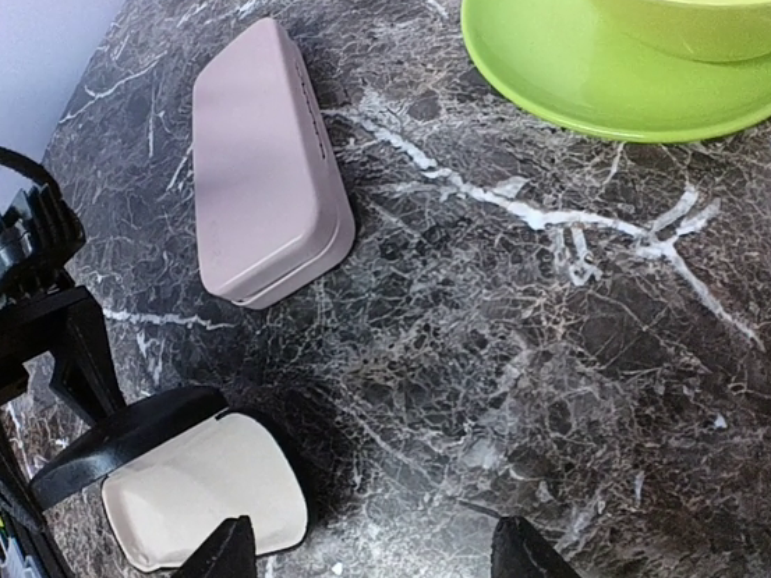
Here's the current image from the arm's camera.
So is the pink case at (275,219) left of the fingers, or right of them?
Left.
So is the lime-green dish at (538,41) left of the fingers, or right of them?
Right.
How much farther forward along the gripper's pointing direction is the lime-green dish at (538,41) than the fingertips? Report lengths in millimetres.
135 millimetres.
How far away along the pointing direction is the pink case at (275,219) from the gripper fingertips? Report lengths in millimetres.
119 millimetres.
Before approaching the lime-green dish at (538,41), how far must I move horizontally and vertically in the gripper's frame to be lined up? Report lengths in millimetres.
Right by 67 millimetres, up by 111 millimetres.
